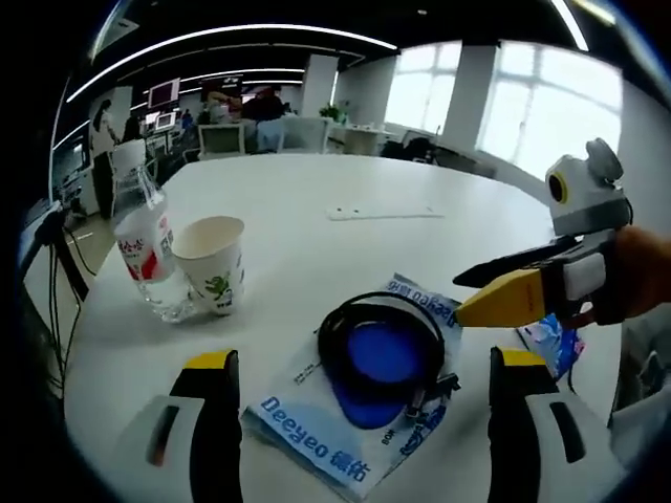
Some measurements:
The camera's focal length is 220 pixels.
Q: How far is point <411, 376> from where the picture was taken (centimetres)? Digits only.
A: 15.8
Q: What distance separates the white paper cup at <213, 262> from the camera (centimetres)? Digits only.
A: 15.2
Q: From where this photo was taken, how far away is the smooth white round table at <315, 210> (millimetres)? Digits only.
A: 411
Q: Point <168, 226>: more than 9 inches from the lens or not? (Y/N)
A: N
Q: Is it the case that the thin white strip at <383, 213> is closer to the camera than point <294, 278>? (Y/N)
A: N
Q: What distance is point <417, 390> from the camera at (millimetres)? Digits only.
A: 144
